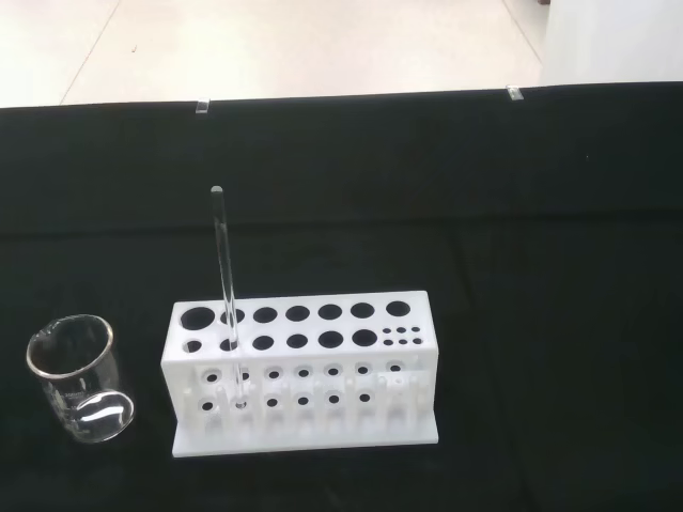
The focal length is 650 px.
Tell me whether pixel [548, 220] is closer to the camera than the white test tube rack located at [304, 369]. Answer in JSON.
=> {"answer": false}
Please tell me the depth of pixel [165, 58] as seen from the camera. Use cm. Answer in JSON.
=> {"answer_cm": 286}
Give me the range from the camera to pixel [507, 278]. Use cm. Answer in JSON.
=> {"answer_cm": 73}
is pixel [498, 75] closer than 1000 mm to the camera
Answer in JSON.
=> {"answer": false}
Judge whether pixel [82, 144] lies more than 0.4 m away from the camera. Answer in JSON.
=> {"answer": true}
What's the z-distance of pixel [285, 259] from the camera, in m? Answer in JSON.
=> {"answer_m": 0.76}
